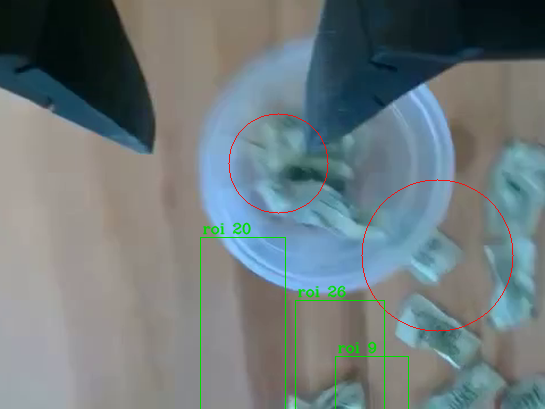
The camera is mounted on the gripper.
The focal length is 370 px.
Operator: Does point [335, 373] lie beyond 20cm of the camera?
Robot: yes
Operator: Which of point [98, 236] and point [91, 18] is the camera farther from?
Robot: point [98, 236]
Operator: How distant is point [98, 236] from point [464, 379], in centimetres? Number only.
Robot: 27.2
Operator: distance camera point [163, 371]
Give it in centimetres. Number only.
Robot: 26.6
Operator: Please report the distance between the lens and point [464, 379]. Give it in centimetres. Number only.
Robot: 26.0
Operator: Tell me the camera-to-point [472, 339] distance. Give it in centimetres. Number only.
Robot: 25.5
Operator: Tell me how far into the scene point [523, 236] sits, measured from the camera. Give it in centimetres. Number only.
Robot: 24.0
